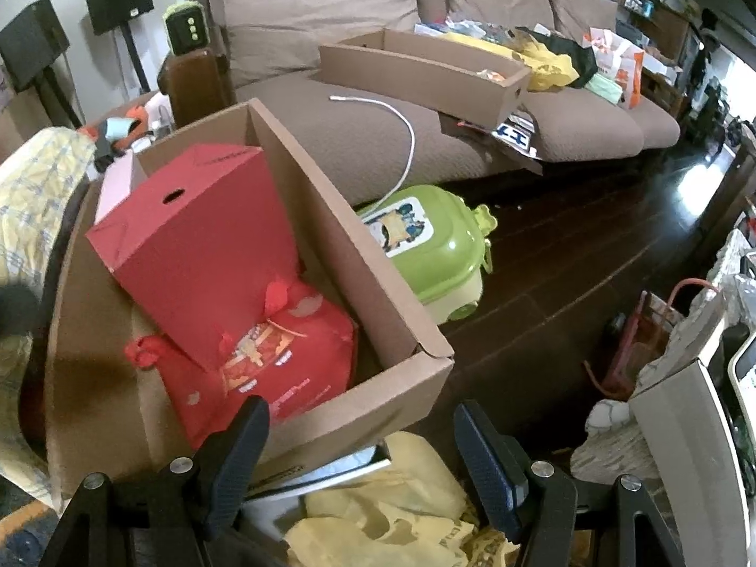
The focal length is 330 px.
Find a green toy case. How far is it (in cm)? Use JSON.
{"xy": [434, 243], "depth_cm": 44.0}
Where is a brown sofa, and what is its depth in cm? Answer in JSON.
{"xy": [316, 100], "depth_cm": 49.8}
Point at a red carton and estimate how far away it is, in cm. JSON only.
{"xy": [199, 248], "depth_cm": 17.2}
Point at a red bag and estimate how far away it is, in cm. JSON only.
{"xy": [274, 365], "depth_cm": 22.0}
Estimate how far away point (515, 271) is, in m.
0.814
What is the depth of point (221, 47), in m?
0.320
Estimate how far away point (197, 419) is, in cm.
20.1
